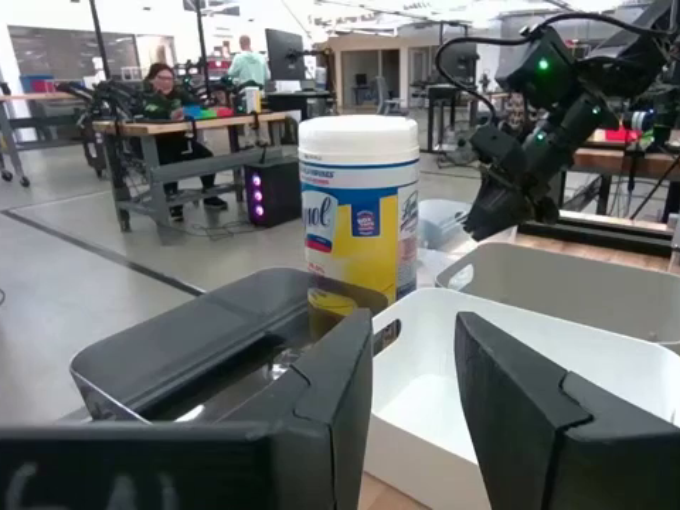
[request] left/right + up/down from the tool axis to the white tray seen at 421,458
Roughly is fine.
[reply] right: 1 centimeter; down: 14 centimeters
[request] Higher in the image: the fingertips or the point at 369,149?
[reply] the point at 369,149
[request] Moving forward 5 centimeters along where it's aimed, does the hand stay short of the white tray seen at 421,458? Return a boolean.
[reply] true
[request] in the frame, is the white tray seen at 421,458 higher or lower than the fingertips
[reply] lower
